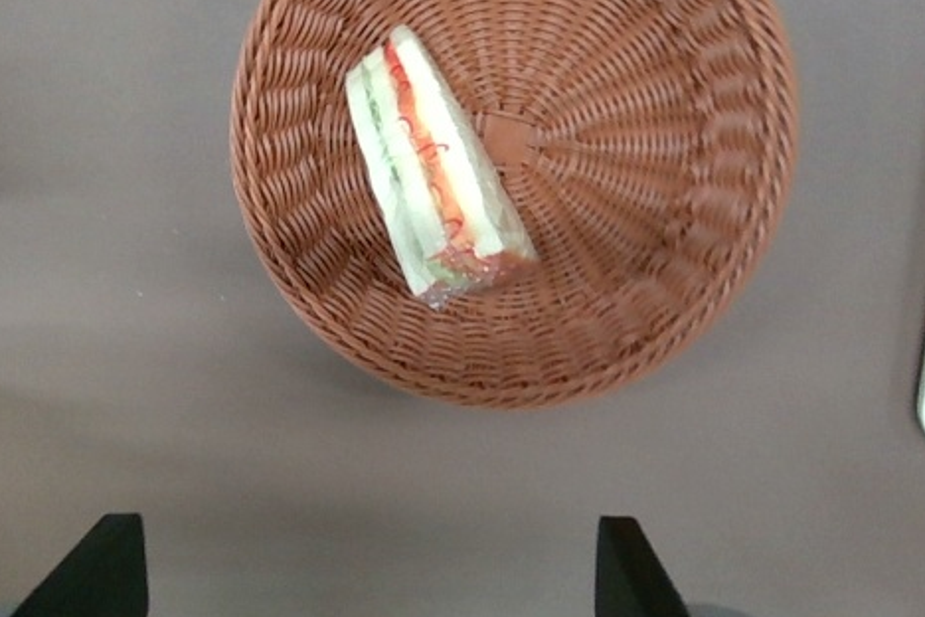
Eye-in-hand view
how far should the hand go to the side and up or down to be in front of the basket at (647, 95)
Report lengths in inches. No need to be exact. Use a full sentence.

The alignment correction needed for the basket at (647, 95) in the gripper's frame is 5 inches to the right and 4 inches up.

Depth of the basket at (647, 95) from the viewer (inches)? No need to be exact. Use a full sentence.

The distance from the camera to the basket at (647, 95) is 17 inches.

How far off are the gripper fingertips from the sandwich at (429, 182) (inches)? No need to be exact. Use a full sentence.

The distance from the fingertips to the sandwich at (429, 182) is 8 inches.

